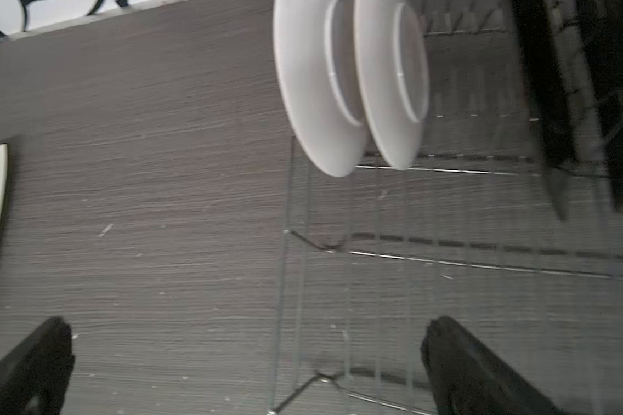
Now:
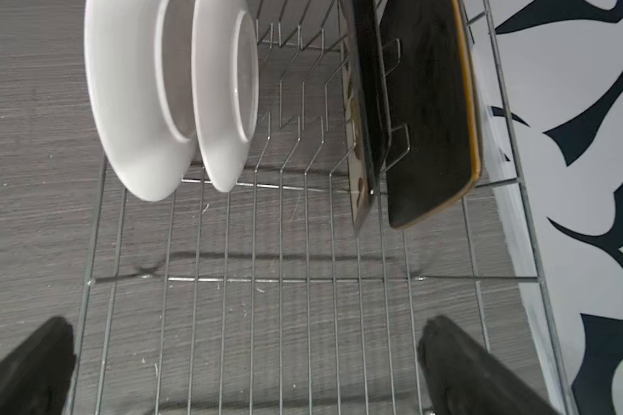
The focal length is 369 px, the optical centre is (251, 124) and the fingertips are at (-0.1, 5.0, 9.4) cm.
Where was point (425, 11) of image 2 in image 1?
out of view
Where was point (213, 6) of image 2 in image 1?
[373, 3]
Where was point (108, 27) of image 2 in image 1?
[289, 40]
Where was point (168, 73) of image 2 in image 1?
[338, 68]
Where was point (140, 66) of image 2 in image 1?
[314, 64]
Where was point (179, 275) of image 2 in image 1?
[361, 254]
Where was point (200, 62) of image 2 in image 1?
[365, 52]
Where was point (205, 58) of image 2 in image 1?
[369, 48]
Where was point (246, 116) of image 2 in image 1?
[415, 99]
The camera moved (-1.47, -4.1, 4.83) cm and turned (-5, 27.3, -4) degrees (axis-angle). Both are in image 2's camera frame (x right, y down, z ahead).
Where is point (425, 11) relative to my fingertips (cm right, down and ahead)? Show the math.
Same point in image 1: out of view, so can't triangulate
Depth ≈ 25.2 cm
Right of the camera ≈ 11.9 cm
Down from the camera ≈ -7.3 cm
From the fingertips = (right, down, depth) − fingertips = (11.9, -7.3, 25.2) − (-0.1, 5.0, 9.4) = (12.0, -12.3, 15.8) cm
Would closing now pinch that exact spot? no
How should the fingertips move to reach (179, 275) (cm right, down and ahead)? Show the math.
Same point in image 1: (361, 254)
Lens distortion: small
With the camera's turn undone = (361, 254) rotated by (5, -27.3, 4) degrees = (173, 217)
Shift in y = 217 − 275 = -58 px
Pixels from centre = 217 − 124 = 93 px
Depth = (focal length × move down − pixels from centre × move ahead) / shift = (369 × (-4.1) − 93 × 4.83) / (-58) = (-1512.9 − 449.19) / (-58) = -1962.09 / (-58) = 33.8 cm
Right of the camera ≈ -6.5 cm
Down from the camera ≈ 12.9 cm
From the fingertips = (right, down, depth) − fingertips = (-6.5, 12.9, 33.8) − (-0.1, 5.0, 9.4) = (-6.4, 7.9, 24.4) cm
Would closing now pinch that exact spot? no
